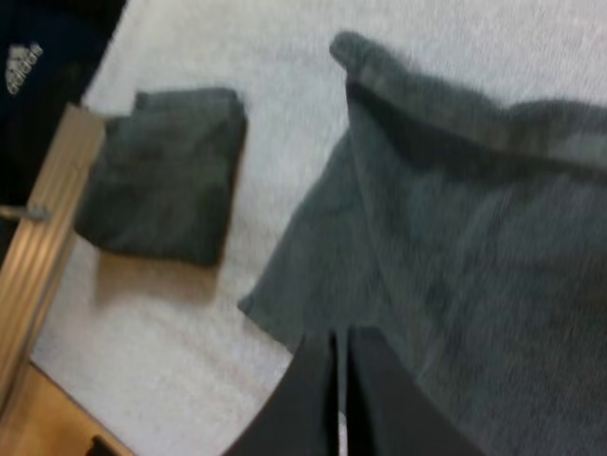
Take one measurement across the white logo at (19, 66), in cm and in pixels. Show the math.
Real size ≈ 3.0 cm
Opposite edges: (7, 59), (29, 72)
Size in the image = √((29 − 7)² + (72 − 59)²) = 26 px
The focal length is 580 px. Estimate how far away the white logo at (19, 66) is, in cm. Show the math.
Distance = focal length × real size / size in the image = 580 × 3.0 / 26 = 66.9 cm
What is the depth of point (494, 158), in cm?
34.9
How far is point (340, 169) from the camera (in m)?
0.405
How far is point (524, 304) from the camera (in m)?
0.321
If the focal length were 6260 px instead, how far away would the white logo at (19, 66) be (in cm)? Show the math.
Distance = focal length × real size / size in the image = 6260 × 3.0 / 26 = 722.3 cm
